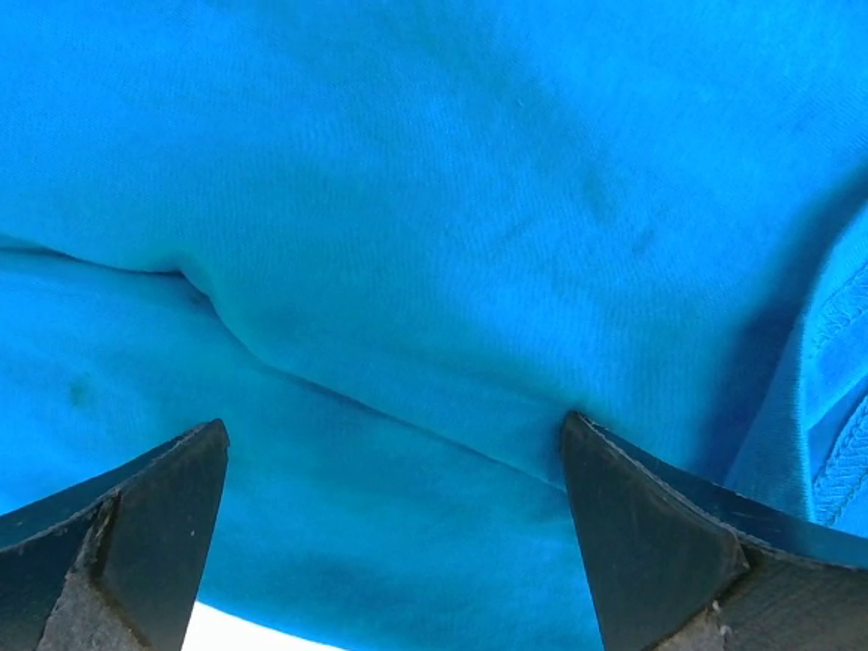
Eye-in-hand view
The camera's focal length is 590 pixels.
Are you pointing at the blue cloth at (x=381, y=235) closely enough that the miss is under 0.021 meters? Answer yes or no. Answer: no
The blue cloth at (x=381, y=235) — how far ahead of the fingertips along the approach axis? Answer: about 32 millimeters
